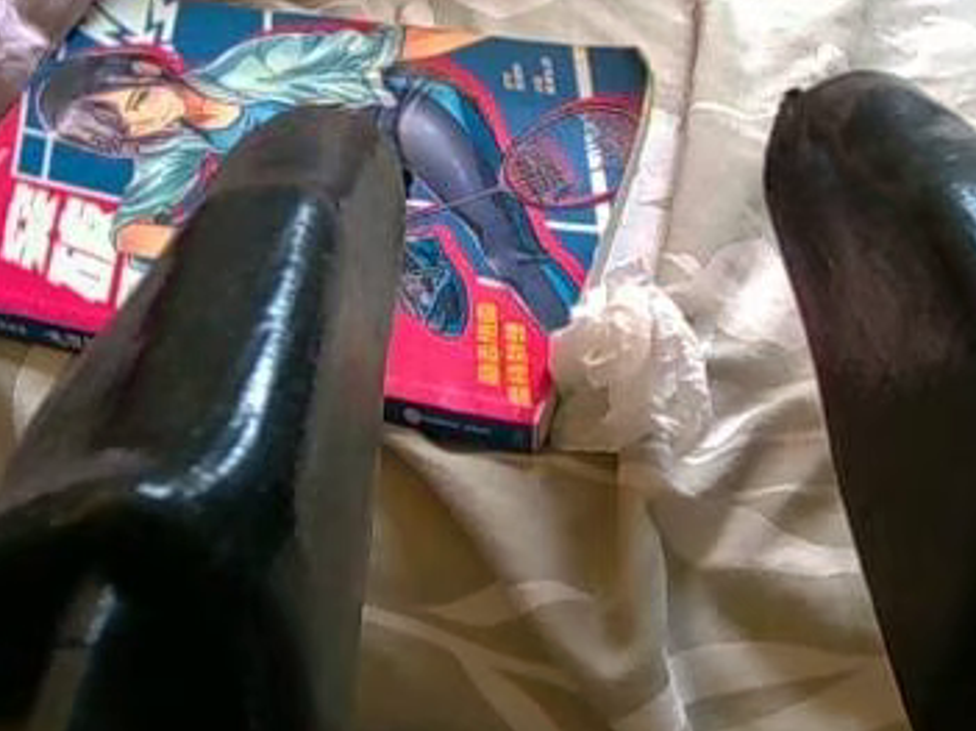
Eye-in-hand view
[request] Any idea how wide the white tissue is?
[A] 0.4cm
[B] 1.8cm
[C] 0.9cm
[D] 3.7cm
[reply] D
[request] I'm trying to tell which is farther from the camera, the white tissue or the book.
[A] the white tissue
[B] the book
[reply] B
[request] dist the book seen at x=513, y=134 to the white tissue seen at x=629, y=368?
[A] 9.0cm
[B] 3.2cm
[C] 1.9cm
[D] 5.3cm
[reply] A
